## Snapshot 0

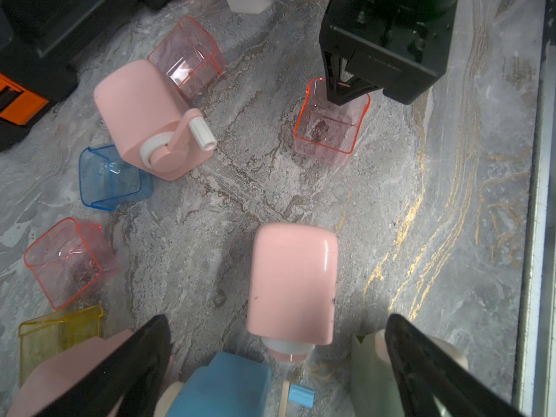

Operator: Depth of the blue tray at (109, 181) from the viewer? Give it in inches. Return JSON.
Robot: {"result_in": 9.6}
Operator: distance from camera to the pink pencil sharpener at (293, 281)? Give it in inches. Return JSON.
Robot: {"result_in": 5.6}
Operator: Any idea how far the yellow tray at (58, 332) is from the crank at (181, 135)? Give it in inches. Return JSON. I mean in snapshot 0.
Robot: {"result_in": 8.2}
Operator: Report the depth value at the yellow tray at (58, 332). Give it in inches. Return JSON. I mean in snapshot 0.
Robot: {"result_in": 8.5}
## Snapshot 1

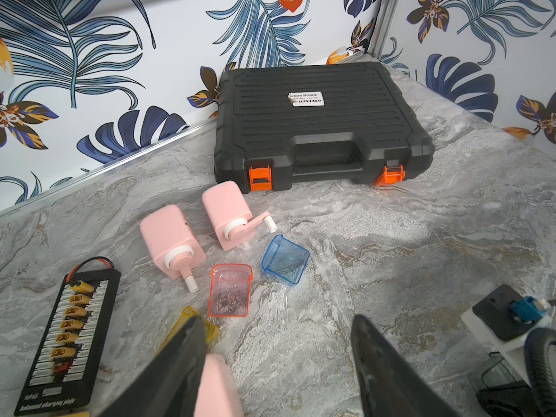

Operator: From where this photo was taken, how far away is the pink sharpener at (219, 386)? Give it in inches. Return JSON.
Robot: {"result_in": 8.6}
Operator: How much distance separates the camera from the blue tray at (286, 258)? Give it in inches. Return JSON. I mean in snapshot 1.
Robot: {"result_in": 14.2}
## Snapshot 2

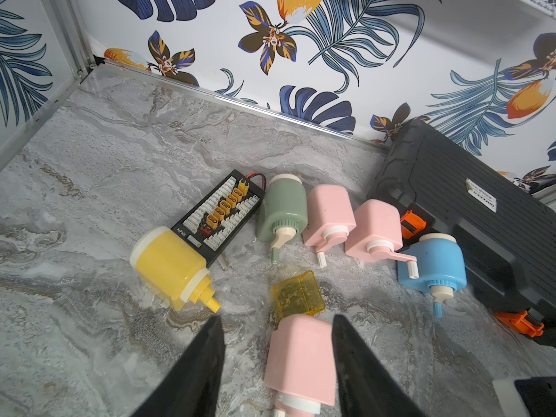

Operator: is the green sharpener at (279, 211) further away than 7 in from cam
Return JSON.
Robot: {"result": true}
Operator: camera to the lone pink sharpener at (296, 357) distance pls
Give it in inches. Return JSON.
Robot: {"result_in": 8.8}
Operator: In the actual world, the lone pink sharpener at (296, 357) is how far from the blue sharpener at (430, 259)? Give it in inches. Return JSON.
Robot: {"result_in": 9.4}
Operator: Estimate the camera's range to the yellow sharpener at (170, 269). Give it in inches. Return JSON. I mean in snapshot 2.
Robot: {"result_in": 8.8}
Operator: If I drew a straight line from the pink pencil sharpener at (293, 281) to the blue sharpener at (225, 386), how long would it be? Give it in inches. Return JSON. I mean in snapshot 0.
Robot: {"result_in": 3.4}
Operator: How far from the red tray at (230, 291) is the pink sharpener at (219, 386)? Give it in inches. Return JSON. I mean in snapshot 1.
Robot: {"result_in": 4.9}
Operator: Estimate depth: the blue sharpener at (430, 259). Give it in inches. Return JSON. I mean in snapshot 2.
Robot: {"result_in": 13.2}
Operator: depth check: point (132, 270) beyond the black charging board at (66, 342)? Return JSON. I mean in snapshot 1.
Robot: {"result": true}
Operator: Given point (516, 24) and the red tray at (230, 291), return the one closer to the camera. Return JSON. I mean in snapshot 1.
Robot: {"result": "red tray at (230, 291)"}
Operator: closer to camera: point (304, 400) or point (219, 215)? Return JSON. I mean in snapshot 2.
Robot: {"result": "point (304, 400)"}
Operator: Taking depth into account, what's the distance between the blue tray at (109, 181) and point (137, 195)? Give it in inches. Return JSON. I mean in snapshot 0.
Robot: {"result_in": 2.0}
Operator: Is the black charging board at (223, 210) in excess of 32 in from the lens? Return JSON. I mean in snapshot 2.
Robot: {"result": false}
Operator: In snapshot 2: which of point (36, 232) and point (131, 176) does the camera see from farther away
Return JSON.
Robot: {"result": "point (131, 176)"}
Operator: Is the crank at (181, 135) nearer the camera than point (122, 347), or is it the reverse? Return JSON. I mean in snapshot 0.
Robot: {"result": "point (122, 347)"}
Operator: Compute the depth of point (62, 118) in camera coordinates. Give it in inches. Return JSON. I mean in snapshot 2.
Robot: {"result_in": 14.0}
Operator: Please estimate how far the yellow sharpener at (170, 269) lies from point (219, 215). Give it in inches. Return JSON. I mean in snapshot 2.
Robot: {"result_in": 4.5}
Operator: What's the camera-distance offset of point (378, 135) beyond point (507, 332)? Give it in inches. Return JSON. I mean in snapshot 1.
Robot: {"result_in": 6.6}
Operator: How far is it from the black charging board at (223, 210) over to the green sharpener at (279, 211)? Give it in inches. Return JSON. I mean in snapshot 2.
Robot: {"result_in": 3.6}
